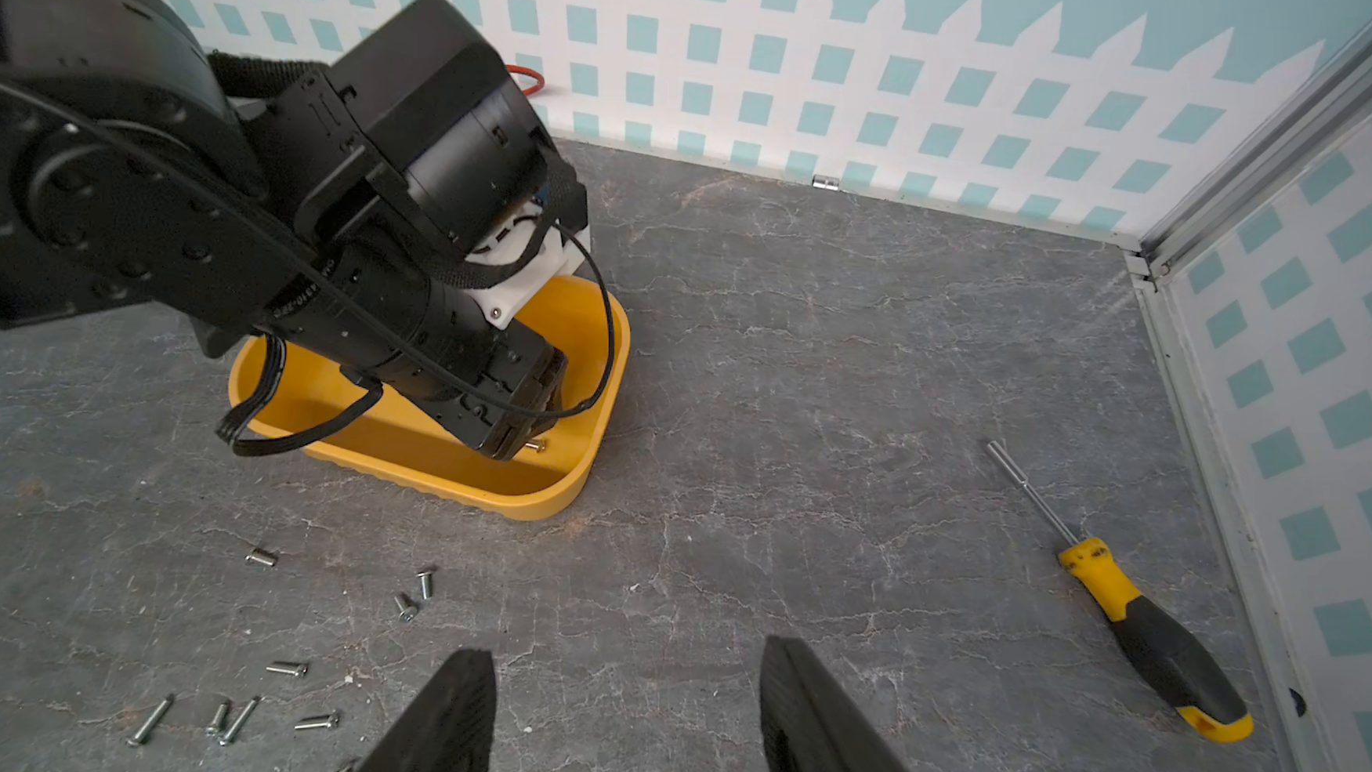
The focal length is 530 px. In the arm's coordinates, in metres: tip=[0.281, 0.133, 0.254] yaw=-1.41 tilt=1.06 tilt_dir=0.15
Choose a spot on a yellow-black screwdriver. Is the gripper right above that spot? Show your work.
Yellow-black screwdriver: at (1139, 625)
Spot straight below the gripper: (620, 744)
Gap right in the picture ≈ 0.310 m
Gap up in the picture ≈ 0.058 m
Picture right, in the arm's axes = (cos(yaw), sin(yaw)) = (cos(-1.41), sin(-1.41)) = (0.160, -0.987)
Picture up, in the arm's axes = (-sin(yaw), cos(yaw)) = (0.987, 0.160)
Move = gap right × picture right + gap up × picture up = 0.310 × (0.160, -0.987) + 0.058 × (0.987, 0.160) = (0.107, -0.297) m
Goal = tip + move = (0.281, 0.133) + (0.107, -0.297) = (0.388, -0.164) m
Distance to move = √(0.107² + (-0.297)²) = 0.316 m
Lined up (within 0.02 m)? 0.316 ≥ 0.02, so no
